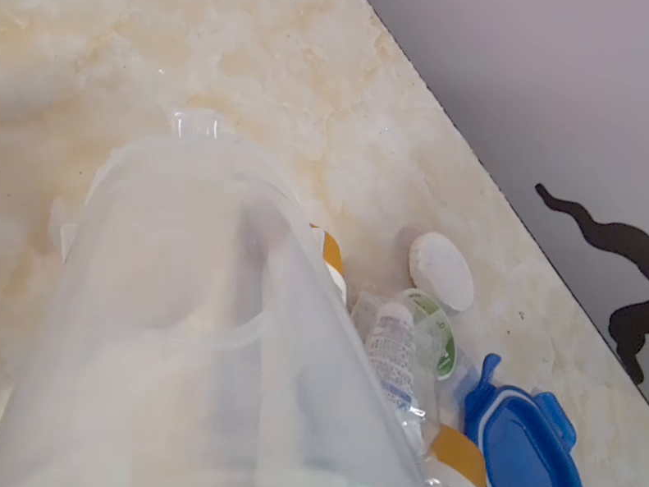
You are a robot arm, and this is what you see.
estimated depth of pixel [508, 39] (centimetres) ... 50.8
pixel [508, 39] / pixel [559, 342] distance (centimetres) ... 23.6
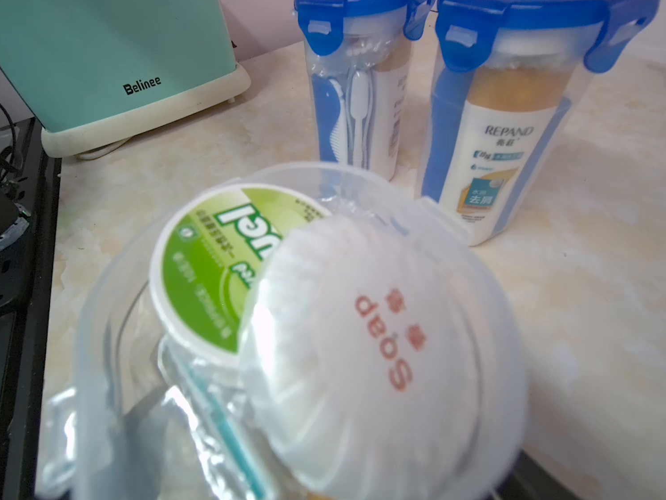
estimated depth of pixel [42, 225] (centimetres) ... 27.6
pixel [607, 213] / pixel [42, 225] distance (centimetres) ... 51.4
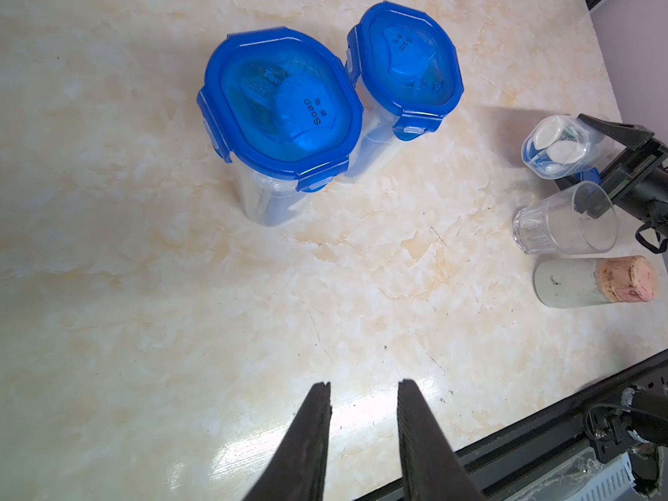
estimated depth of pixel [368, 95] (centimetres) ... 18.0
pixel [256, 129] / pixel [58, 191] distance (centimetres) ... 20.2
